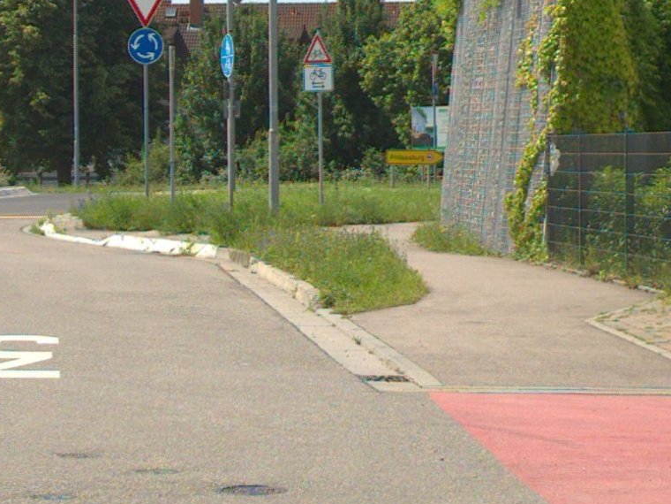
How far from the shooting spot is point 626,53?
118 feet

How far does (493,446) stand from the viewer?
50.1 ft

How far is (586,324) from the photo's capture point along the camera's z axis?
957 inches

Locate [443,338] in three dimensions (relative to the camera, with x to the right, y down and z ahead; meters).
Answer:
(0.81, 0.64, 22.64)

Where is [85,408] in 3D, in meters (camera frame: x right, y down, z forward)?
(-1.39, 0.86, 16.82)

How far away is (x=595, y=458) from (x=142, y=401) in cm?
337

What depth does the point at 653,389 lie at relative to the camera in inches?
745

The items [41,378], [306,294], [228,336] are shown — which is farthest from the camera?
[306,294]

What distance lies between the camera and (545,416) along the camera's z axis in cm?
1708

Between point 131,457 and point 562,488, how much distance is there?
2167 mm

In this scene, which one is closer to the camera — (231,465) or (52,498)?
(52,498)

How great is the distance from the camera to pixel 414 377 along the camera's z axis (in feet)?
64.6

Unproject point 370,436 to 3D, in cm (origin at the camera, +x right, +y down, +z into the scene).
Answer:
(18, 93, 1546)

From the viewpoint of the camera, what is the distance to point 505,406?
57.6ft

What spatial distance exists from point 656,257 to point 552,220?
6.67m

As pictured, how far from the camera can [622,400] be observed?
1816cm

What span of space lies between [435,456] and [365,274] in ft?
44.6

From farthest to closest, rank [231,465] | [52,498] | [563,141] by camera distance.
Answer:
1. [563,141]
2. [231,465]
3. [52,498]

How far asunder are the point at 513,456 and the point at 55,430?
7.94 feet

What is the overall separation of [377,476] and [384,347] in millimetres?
8498

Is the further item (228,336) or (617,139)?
(617,139)

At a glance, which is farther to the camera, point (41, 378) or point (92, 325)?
point (92, 325)

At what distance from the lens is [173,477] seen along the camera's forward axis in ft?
44.5
